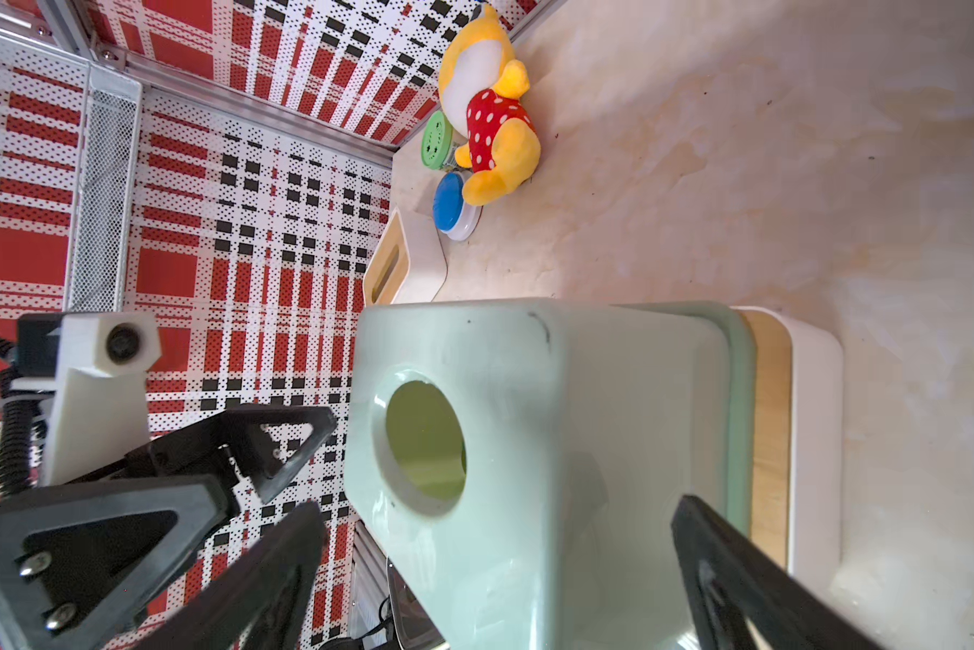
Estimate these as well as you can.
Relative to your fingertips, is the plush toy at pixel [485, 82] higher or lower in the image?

higher

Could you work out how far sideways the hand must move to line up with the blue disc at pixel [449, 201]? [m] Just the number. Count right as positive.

-0.059

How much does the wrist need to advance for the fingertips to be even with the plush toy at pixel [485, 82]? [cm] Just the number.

38.0

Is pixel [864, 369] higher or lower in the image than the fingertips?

higher

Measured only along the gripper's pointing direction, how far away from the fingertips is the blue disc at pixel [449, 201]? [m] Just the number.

0.432

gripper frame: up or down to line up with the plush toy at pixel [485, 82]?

up

